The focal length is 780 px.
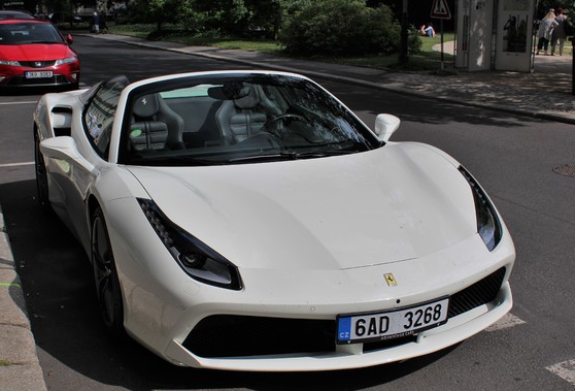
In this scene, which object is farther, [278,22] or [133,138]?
[278,22]

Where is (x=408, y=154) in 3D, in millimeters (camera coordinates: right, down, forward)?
(744, -253, 4801)

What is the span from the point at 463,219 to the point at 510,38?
16471 mm

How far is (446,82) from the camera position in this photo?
58.3 feet

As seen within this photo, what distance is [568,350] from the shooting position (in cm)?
411

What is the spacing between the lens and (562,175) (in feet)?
27.5

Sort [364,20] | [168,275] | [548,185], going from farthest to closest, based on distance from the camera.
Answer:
1. [364,20]
2. [548,185]
3. [168,275]

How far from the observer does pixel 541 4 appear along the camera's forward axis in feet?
141

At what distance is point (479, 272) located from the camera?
3.72 meters

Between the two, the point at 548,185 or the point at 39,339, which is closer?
the point at 39,339

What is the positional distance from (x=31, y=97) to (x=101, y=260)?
1247 centimetres

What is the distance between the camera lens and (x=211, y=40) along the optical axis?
35.1m

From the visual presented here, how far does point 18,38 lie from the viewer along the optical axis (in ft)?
56.1

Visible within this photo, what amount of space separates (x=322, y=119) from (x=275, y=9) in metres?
30.7

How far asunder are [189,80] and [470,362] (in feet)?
8.13

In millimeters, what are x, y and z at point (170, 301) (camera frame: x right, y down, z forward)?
(-517, 469, 3424)

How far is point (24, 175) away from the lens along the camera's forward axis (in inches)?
333

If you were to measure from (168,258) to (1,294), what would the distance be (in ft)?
5.48

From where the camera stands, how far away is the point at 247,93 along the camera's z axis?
16.6 feet

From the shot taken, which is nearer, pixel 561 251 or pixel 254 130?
pixel 254 130

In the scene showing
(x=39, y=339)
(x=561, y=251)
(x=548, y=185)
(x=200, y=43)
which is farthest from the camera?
(x=200, y=43)

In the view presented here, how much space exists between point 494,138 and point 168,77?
6.81 meters

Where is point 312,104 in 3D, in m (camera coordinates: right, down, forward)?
(0.17, -0.60, 5.14)
